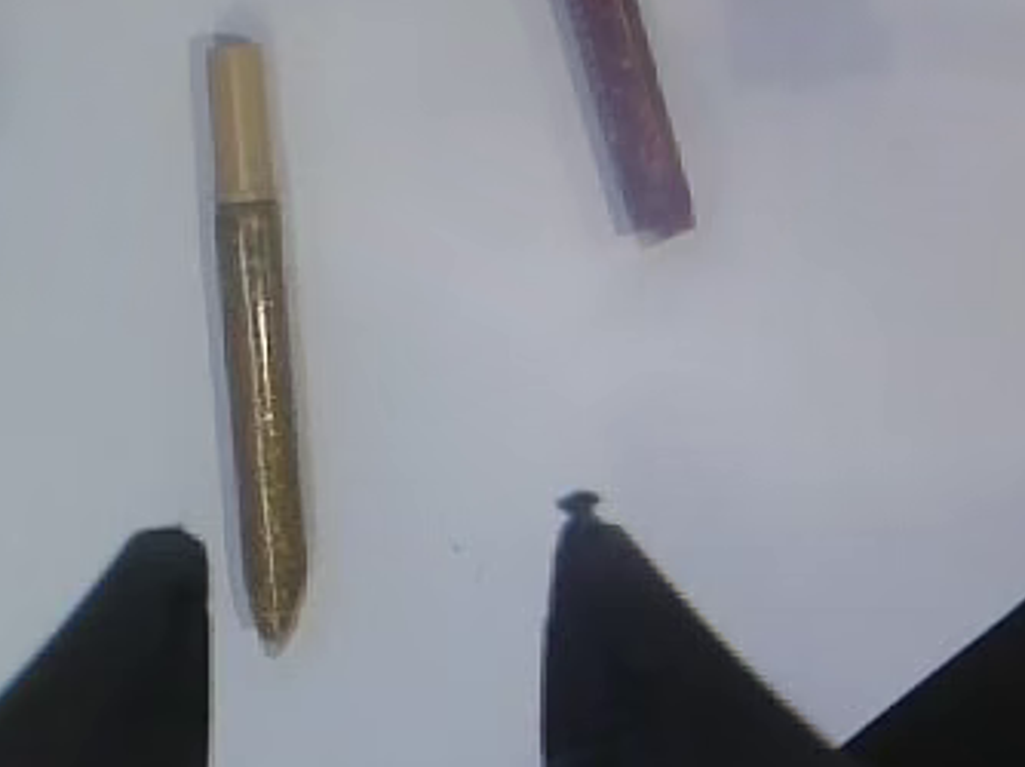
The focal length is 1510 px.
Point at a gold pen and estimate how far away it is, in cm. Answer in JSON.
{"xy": [237, 72], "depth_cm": 30.7}
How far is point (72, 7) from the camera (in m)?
0.312
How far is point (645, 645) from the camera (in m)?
0.096
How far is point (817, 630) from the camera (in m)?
0.352
